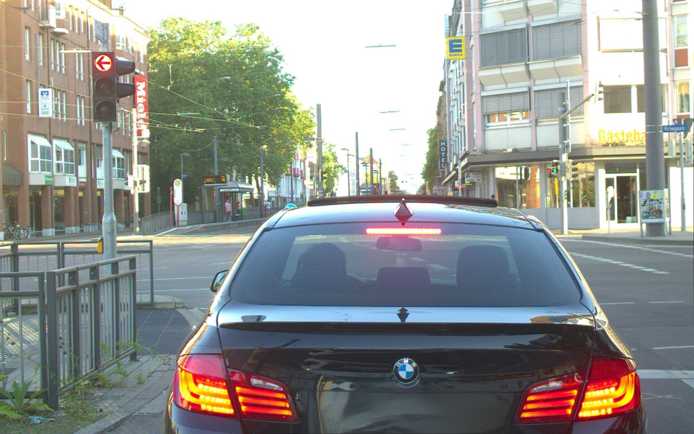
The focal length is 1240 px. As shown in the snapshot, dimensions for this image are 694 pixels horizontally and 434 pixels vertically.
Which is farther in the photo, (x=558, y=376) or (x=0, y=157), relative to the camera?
(x=0, y=157)

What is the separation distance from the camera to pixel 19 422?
809 centimetres

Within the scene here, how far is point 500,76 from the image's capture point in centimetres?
6079

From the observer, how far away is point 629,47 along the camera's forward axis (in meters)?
56.8

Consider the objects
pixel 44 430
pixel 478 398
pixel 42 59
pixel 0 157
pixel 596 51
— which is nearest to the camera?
pixel 478 398

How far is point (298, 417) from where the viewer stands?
394 centimetres

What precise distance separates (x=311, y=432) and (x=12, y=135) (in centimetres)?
7037

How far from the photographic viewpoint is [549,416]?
3972 millimetres

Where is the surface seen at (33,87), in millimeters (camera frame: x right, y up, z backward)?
(-19102, 7628, -75980)

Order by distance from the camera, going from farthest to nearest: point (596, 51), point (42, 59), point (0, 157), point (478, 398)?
point (42, 59) → point (0, 157) → point (596, 51) → point (478, 398)

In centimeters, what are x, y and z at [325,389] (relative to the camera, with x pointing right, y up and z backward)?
(-6, -58, -405)

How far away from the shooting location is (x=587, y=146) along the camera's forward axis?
2243 inches

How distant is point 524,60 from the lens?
5995cm

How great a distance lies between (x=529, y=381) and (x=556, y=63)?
55.4 m

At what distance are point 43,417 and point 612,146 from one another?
164ft

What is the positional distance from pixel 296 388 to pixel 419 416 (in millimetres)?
430

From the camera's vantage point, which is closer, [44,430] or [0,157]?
[44,430]

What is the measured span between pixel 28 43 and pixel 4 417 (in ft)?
234

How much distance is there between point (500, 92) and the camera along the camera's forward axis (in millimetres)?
61028

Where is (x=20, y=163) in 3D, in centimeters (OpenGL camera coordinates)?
(-1963, 295, -7499)

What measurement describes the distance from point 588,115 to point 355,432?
54.8 meters

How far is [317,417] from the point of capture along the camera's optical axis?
12.9 ft
